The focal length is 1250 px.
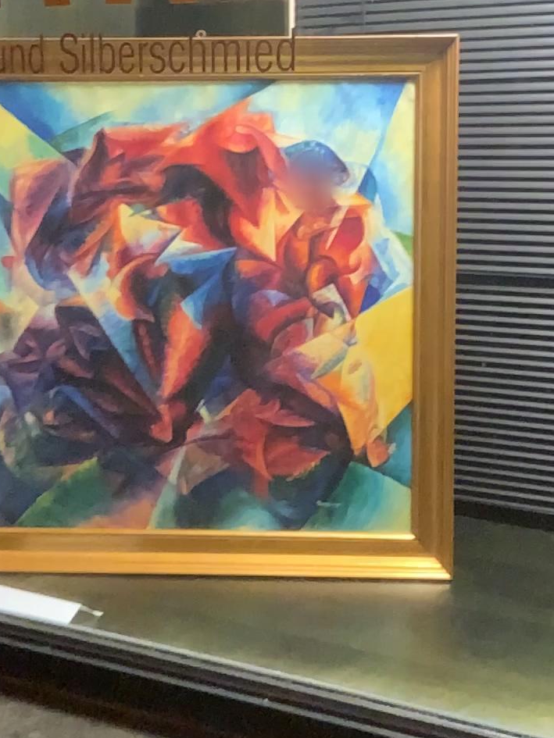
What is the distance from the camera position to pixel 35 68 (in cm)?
198

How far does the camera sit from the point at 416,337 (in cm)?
159

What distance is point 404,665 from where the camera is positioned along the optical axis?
1.79 metres

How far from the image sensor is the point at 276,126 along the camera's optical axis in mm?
1789

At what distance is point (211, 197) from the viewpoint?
214 centimetres

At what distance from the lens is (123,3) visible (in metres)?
2.14

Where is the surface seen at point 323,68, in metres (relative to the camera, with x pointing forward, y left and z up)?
(1.65, -0.06, 0.40)

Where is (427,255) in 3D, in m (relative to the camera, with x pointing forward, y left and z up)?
(1.55, -0.19, 0.14)

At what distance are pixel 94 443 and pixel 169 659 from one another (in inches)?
20.9

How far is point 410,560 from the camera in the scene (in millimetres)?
1930

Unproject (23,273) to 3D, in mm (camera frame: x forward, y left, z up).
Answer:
(2163, 437, 166)

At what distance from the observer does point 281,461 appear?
217cm

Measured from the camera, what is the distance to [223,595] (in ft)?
6.50
